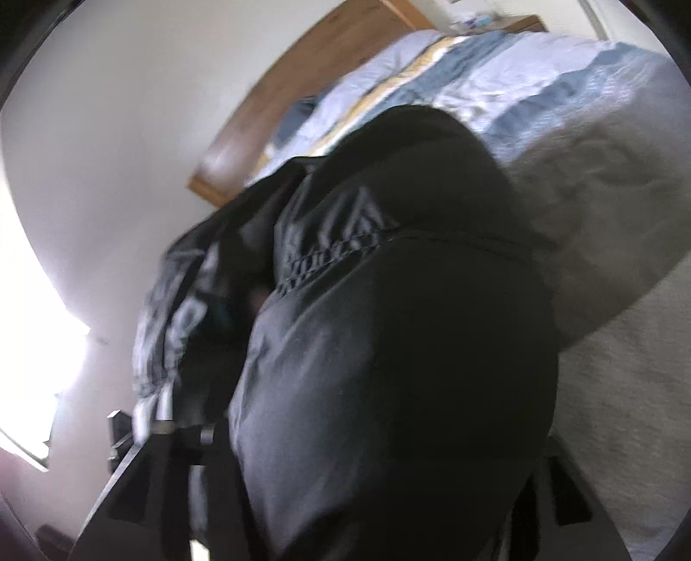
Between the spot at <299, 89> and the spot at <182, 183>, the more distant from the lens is the spot at <182, 183>.
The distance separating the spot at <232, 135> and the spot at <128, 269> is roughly 1.1 m.
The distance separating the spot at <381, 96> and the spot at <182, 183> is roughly 1.5 m.
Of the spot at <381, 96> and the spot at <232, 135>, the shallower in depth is the spot at <381, 96>.
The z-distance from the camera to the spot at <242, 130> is 1.3 m.
